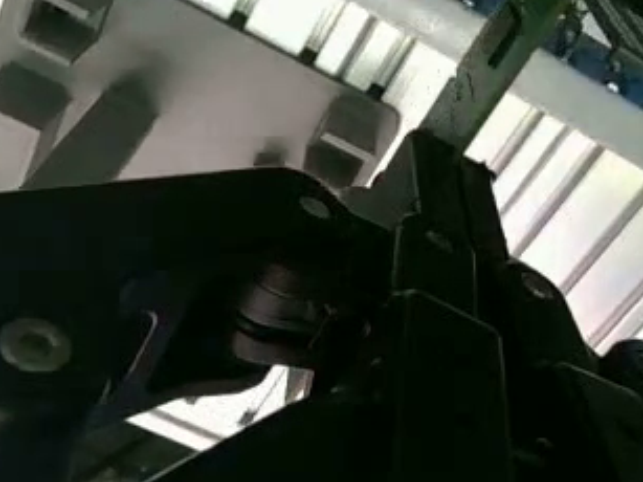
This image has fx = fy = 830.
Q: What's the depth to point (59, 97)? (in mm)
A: 437
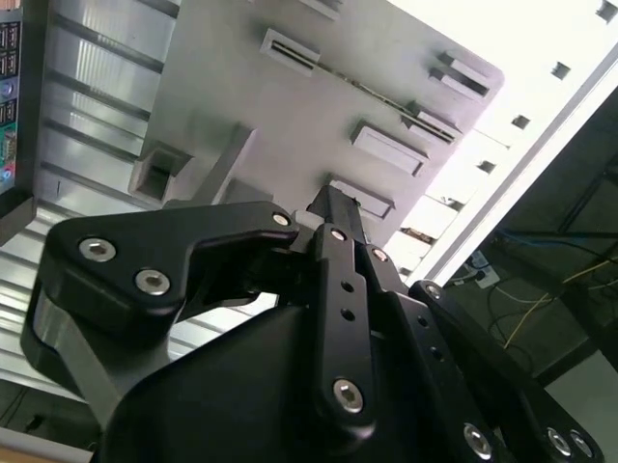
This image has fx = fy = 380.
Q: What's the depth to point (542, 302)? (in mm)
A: 1420
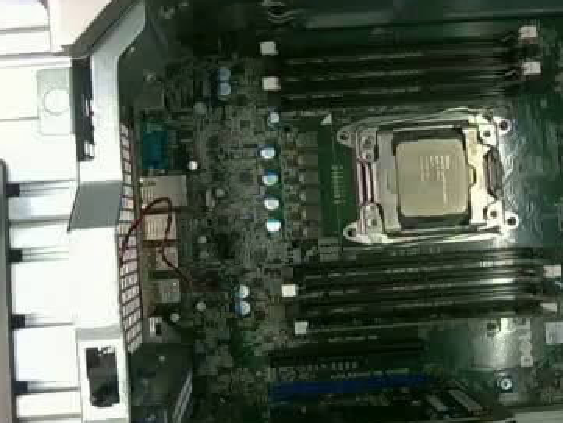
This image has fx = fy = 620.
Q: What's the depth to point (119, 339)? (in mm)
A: 204
